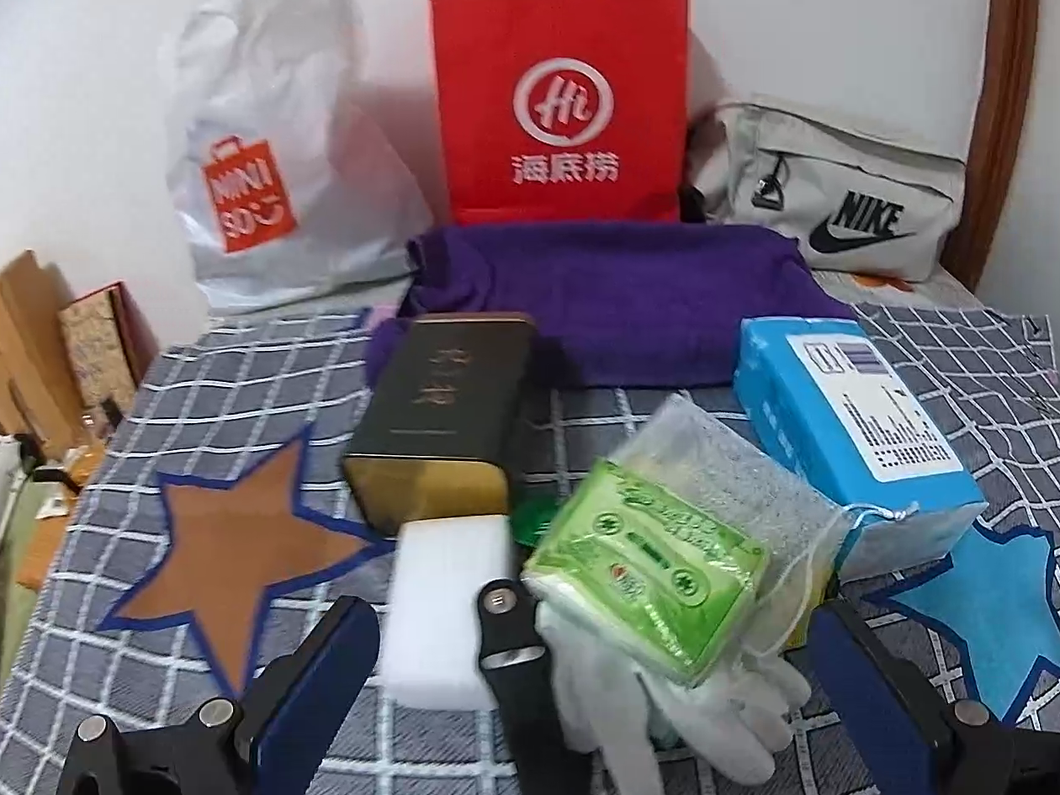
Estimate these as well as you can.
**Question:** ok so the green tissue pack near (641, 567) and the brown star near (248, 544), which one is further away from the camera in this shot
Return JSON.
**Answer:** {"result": "brown star"}

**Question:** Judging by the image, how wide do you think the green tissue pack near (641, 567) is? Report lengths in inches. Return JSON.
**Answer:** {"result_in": 2.8}

